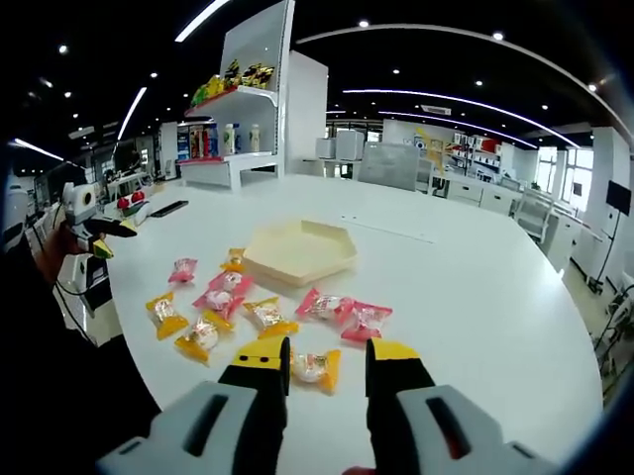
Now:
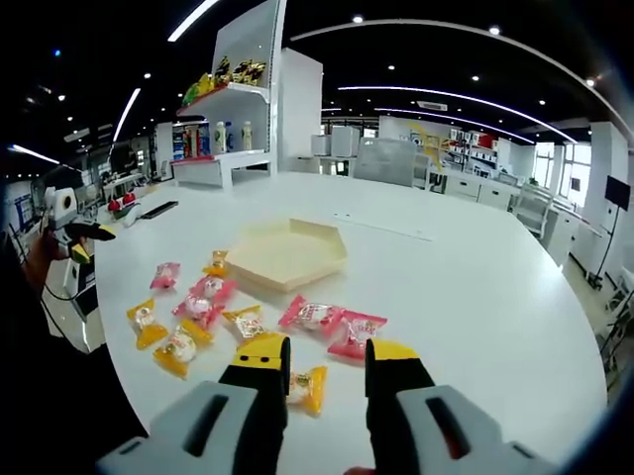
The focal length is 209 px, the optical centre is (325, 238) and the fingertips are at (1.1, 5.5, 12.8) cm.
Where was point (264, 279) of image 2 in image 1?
[280, 274]
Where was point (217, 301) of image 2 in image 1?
[237, 293]
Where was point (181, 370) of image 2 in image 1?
[204, 356]
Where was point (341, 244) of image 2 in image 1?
[350, 244]
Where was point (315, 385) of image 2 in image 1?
[330, 366]
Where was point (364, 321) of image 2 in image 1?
[372, 310]
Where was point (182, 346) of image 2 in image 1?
[205, 334]
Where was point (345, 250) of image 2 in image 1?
[354, 249]
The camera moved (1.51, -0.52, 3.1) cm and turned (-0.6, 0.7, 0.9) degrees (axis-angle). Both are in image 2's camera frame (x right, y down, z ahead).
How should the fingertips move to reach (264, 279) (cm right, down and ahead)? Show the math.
Match in image 1: (280, 274)
Lens distortion: too large to triangulate
Depth ≈ 27.6 cm
Right of the camera ≈ -8.5 cm
Down from the camera ≈ 5.7 cm
Offset = (right, down, depth) − fingertips = (-8.5, 5.7, 27.6) − (1.1, 5.5, 12.8) = (-9.6, 0.2, 14.8) cm
Would the fingertips close on that exact spot? no
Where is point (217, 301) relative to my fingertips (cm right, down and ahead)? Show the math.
Match in image 1: (237, 293)
Lens distortion: too large to triangulate
Depth ≈ 24.2 cm
Right of the camera ≈ -14.3 cm
Down from the camera ≈ 8.4 cm
Offset = (right, down, depth) − fingertips = (-14.3, 8.4, 24.2) − (1.1, 5.5, 12.8) = (-15.4, 2.9, 11.4) cm
Would the fingertips close on that exact spot? no
